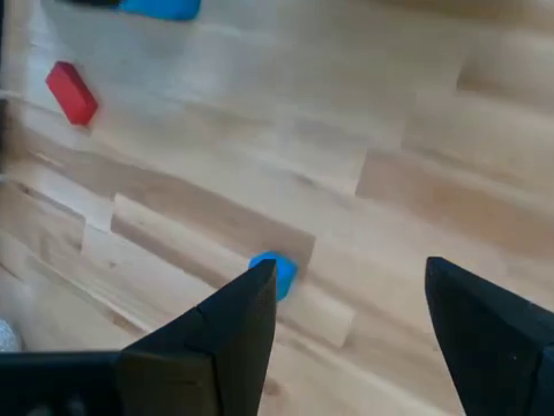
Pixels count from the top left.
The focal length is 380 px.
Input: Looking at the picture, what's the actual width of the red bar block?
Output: The red bar block is approximately 35mm in width.
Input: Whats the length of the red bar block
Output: Physically, the red bar block is about 66mm in length.
